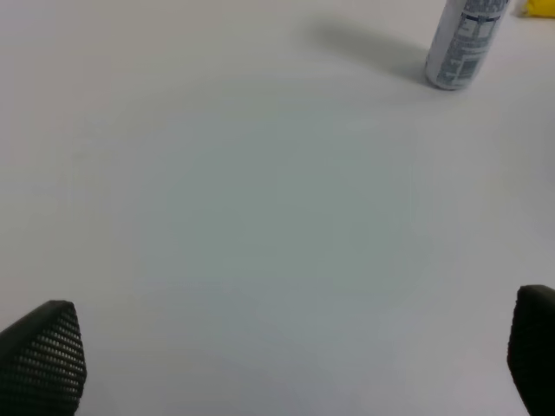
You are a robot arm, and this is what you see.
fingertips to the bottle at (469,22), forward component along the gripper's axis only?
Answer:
14.3 inches
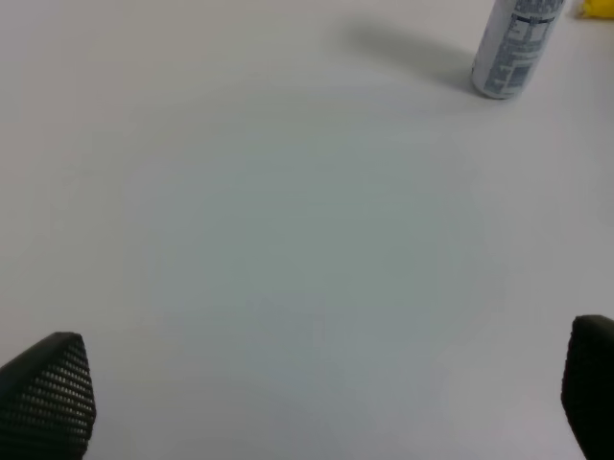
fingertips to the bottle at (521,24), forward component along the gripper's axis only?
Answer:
14.3 inches
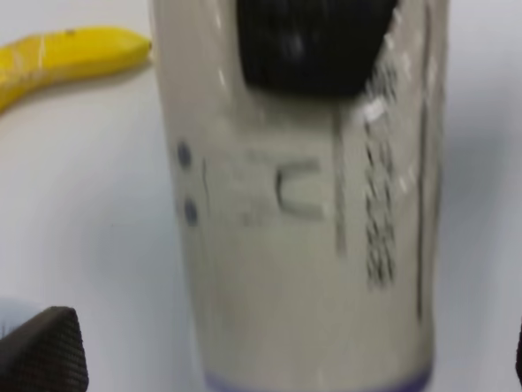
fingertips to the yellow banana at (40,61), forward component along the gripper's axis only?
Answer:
11.3 inches
